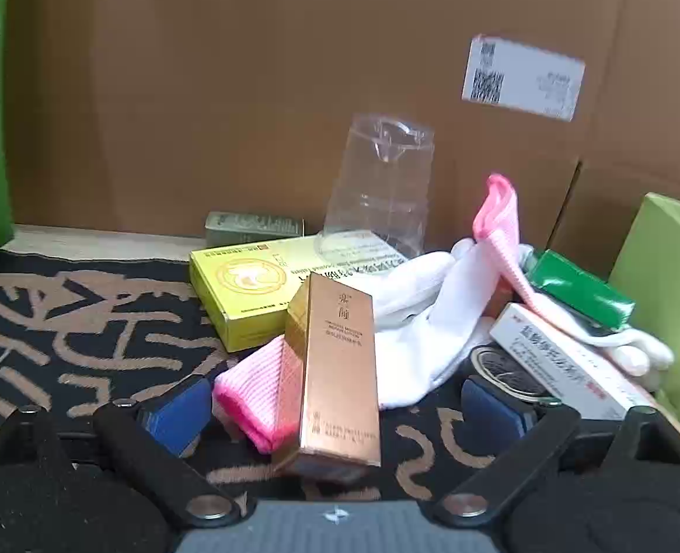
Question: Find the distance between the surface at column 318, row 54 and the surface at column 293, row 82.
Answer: 0.021 m

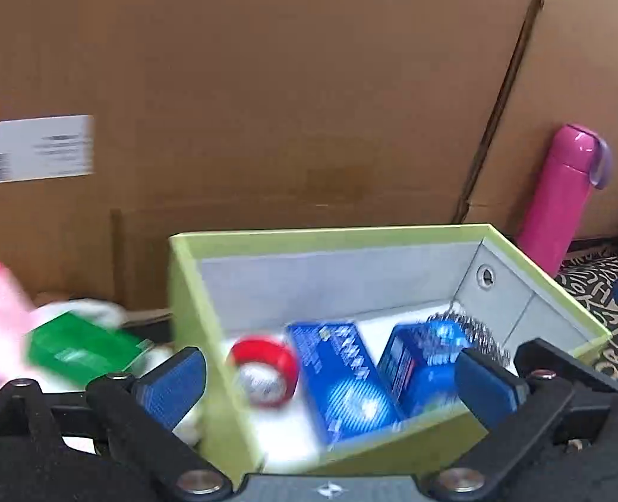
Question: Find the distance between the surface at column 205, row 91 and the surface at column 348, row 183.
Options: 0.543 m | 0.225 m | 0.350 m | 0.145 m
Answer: 0.145 m

